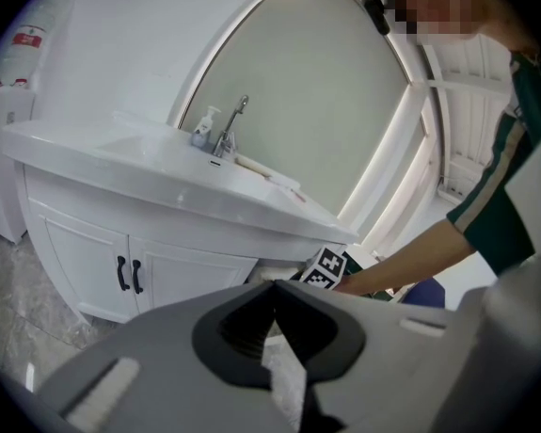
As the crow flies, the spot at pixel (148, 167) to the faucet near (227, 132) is 18.2in.
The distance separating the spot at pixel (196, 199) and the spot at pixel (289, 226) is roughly 7.6in.
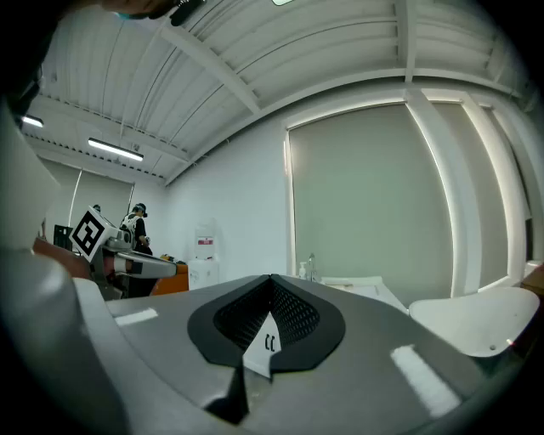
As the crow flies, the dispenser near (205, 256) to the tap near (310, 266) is 51.3in.
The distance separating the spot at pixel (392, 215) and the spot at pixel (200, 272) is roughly 81.2in.
